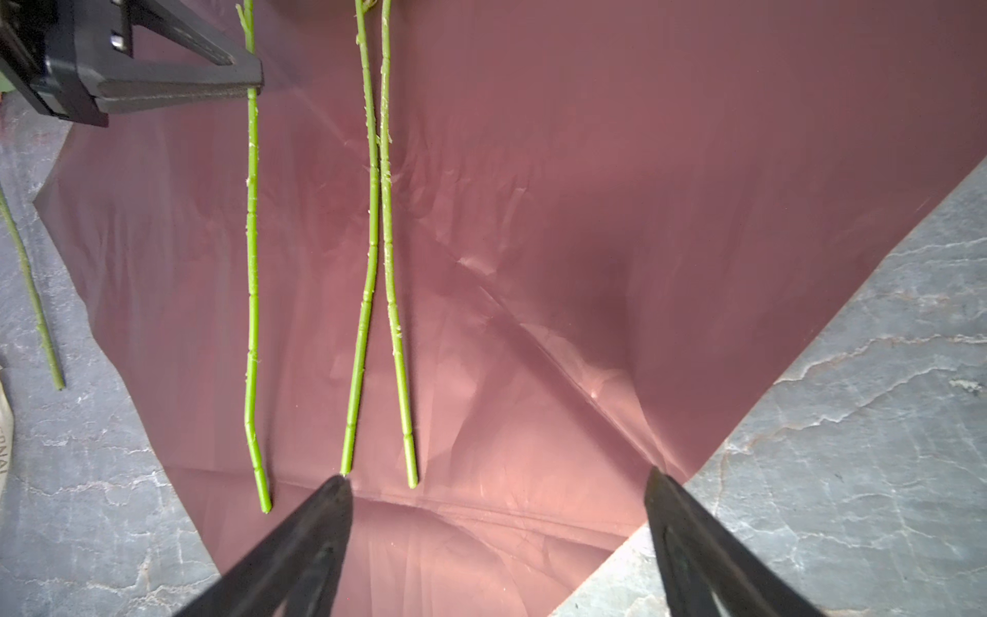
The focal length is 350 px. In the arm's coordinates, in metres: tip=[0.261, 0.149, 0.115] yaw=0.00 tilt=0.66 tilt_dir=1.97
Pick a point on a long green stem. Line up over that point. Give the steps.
Long green stem: pixel (251, 275)
Going straight down, the gripper lands at: (547, 419)
Gap right in the picture ≈ -0.214 m
Gap up in the picture ≈ 0.086 m
Picture right, in the arm's axes = (cos(yaw), sin(yaw)) = (cos(0.00), sin(0.00)) = (1.000, 0.000)
Picture up, in the arm's axes = (-sin(yaw), cos(yaw)) = (0.000, 1.000)
Move = gap right × picture right + gap up × picture up = -0.214 × (1.000, 0.000) + 0.086 × (0.000, 1.000) = (-0.214, 0.086) m
Goal = tip + move = (0.261, 0.149) + (-0.214, 0.086) = (0.047, 0.235) m
Length of the move = √((-0.214)² + 0.086²) = 0.231 m
Lined up before moving (within 0.02 m)? 0.231 ≥ 0.02, so no
